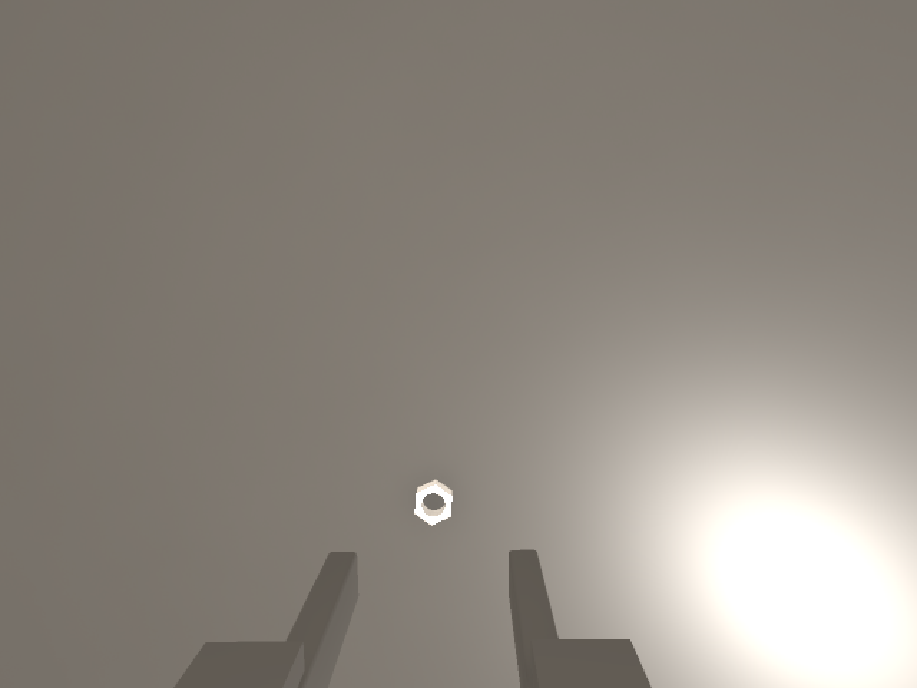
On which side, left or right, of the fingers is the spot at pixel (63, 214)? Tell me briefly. Left!
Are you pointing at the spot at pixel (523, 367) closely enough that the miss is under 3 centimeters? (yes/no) No
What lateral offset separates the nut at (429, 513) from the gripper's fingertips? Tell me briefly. 0.5 centimeters to the left, approximately.
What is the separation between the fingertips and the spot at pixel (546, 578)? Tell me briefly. About 8.6 centimeters.
